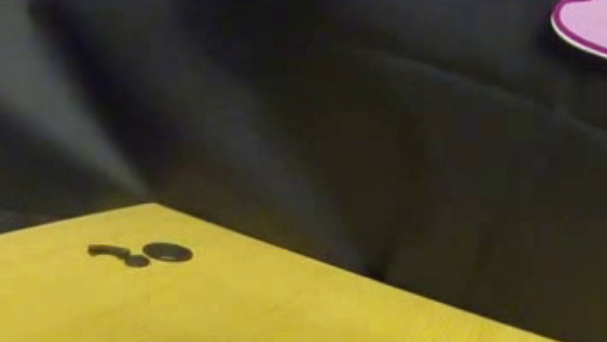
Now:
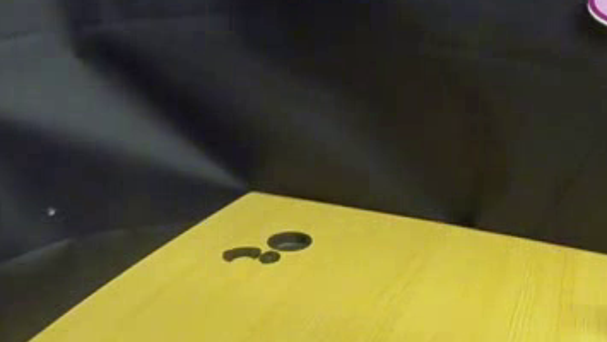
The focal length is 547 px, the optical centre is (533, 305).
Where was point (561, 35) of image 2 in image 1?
[517, 49]
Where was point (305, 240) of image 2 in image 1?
[186, 254]
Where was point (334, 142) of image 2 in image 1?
[245, 153]
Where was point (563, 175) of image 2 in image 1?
[493, 222]
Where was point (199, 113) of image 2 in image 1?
[118, 98]
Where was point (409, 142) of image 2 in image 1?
[325, 163]
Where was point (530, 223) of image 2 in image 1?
[447, 277]
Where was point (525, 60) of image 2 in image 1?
[472, 78]
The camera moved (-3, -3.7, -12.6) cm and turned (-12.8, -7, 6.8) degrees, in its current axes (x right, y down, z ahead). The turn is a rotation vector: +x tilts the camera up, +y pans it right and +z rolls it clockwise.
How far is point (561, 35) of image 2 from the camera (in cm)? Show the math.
In image 1: (517, 49)
Lens distortion: too large to triangulate
Depth by eye ~ 51.9 cm
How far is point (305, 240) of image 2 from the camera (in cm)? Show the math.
In image 1: (186, 254)
Lens distortion: too large to triangulate
Depth by eye ~ 62.6 cm
